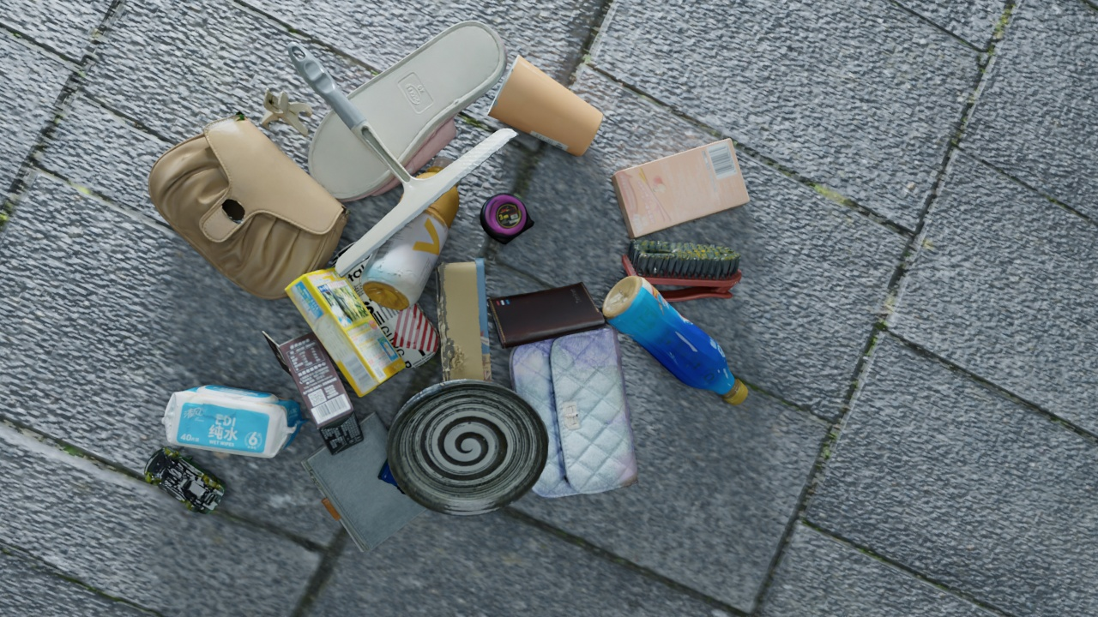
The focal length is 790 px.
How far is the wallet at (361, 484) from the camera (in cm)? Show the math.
Endpoints: (323, 447), (387, 539)
Physical size ~ 13.0 cm
Apparent size = sqrt((387 - 323)**2 + (539 - 447)**2) = 112 px
Depth = focal length * physical size / apparent size = 790 * 13.0 / 112 = 91.7 cm
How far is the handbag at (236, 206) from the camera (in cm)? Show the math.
Endpoints: (180, 143), (316, 269)
Physical size ~ 20.5 cm
Apparent size = sqrt((316 - 180)**2 + (269 - 143)**2) = 185 px
Depth = focal length * physical size / apparent size = 790 * 20.5 / 185 = 87.5 cm
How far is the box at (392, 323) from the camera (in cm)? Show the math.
Endpoints: (343, 247), (430, 359)
Physical size ~ 16.5 cm
Apparent size = sqrt((430 - 343)**2 + (359 - 247)**2) = 142 px
Depth = focal length * physical size / apparent size = 790 * 16.5 / 142 = 91.8 cm
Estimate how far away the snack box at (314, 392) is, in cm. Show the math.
Endpoints: (264, 331), (333, 454)
Physical size ~ 15.5 cm
Apparent size = sqrt((333 - 264)**2 + (454 - 331)**2) = 141 px
Depth = focal length * physical size / apparent size = 790 * 15.5 / 141 = 86.8 cm
